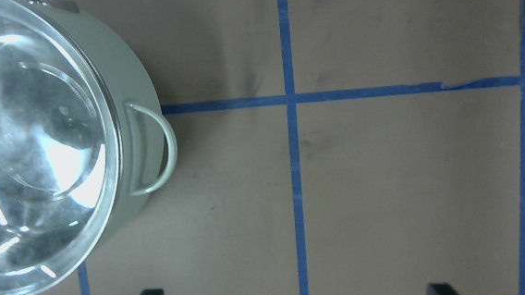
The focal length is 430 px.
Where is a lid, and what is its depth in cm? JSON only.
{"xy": [41, 137], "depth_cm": 40.9}
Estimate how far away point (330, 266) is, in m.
0.463
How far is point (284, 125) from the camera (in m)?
0.441
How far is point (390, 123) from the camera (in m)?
0.438
